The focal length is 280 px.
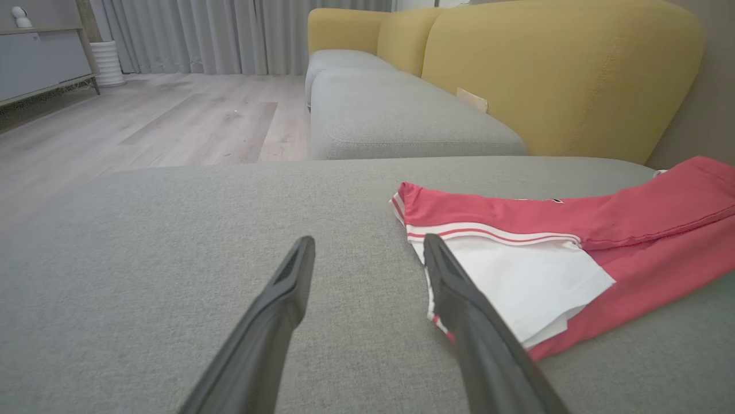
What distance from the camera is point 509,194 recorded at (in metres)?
0.360

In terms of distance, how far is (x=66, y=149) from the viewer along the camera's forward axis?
51.03 inches

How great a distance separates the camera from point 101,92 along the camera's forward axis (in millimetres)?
2264

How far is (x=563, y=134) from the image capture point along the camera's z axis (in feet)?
2.258

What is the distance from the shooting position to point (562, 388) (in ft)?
0.590

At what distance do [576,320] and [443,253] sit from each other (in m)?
0.192

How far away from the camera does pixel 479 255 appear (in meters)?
0.249

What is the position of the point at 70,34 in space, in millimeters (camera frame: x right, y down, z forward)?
(-2155, -1338, 1877)

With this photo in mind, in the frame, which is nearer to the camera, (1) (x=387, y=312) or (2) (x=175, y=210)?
(1) (x=387, y=312)

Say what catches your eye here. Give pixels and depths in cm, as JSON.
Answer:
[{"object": "smooth yellow backrest", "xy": [545, 68], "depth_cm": 72.2}]

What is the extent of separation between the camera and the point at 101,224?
284 millimetres

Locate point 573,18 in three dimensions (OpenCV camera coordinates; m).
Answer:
(0.500, -0.487, 0.650)

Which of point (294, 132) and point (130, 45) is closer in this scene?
point (294, 132)

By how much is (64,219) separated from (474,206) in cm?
45.1

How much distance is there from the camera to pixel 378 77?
3.872 feet

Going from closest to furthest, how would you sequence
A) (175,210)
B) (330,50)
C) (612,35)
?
(175,210), (612,35), (330,50)

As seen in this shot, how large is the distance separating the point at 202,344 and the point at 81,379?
2.86 inches

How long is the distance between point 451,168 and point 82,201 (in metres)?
0.494
